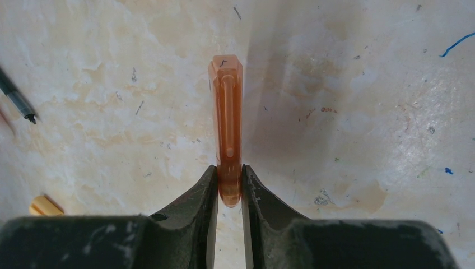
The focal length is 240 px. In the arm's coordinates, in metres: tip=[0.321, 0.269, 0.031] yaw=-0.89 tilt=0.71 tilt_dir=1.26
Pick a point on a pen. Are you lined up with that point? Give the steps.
Pen: at (9, 89)
Spot straight below the gripper: (240, 161)
Error right in the picture: about -0.256 m
Error up in the picture: about 0.036 m
Picture right, in the arm's axes = (cos(yaw), sin(yaw)) = (cos(-0.89), sin(-0.89)) = (0.629, -0.777)
Picture up, in the arm's axes = (-sin(yaw), cos(yaw)) = (0.777, 0.629)
Move = error right * picture right + error up * picture up = -0.256 * (0.629, -0.777) + 0.036 * (0.777, 0.629) = (-0.133, 0.222) m
New position = tip + move = (0.321, 0.269) + (-0.133, 0.222) = (0.188, 0.491) m
Distance to move = sqrt((-0.133)^2 + 0.222^2) = 0.259 m
Lined up (within 0.02 m)? 0.259 >= 0.02, so no
